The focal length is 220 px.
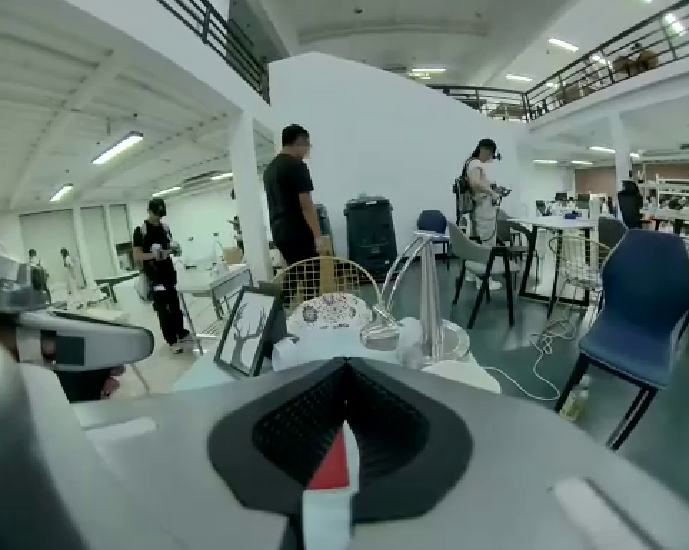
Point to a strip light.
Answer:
(119, 149)

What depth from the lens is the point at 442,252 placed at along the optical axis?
9.863ft

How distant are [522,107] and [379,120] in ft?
11.75

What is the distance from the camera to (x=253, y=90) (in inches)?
89.04

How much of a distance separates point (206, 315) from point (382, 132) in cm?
339.6

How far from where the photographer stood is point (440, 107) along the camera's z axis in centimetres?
253.8

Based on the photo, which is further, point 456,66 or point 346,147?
point 456,66

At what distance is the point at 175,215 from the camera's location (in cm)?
442.2

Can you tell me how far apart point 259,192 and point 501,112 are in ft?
16.72

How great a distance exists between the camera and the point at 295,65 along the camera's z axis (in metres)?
2.49

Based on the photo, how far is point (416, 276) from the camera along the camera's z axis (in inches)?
103.51

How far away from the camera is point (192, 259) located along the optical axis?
15.226 ft

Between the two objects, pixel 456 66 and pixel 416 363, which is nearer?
pixel 416 363

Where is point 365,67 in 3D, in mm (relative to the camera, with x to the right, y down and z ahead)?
(296, -3150, 2446)

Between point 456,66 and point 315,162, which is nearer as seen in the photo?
point 315,162

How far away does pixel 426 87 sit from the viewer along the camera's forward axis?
8.110 feet

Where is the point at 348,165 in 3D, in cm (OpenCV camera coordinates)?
(4.4, -156.3, 283.5)

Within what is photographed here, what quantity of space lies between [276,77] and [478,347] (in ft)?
14.18
